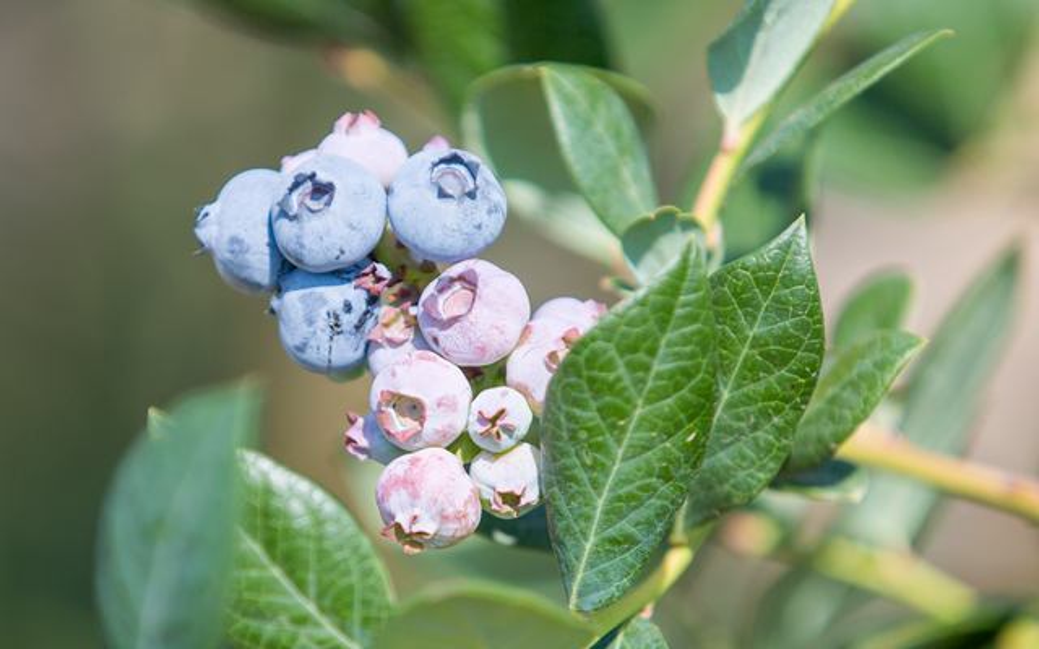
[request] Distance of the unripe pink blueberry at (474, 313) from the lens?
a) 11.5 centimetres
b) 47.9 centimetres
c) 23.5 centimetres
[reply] a
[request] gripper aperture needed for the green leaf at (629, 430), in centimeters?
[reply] 1.8 centimetres
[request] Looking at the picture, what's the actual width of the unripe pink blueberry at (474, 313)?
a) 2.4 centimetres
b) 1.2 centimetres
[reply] b
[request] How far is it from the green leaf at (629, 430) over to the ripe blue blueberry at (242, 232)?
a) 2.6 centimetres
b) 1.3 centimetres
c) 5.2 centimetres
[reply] c
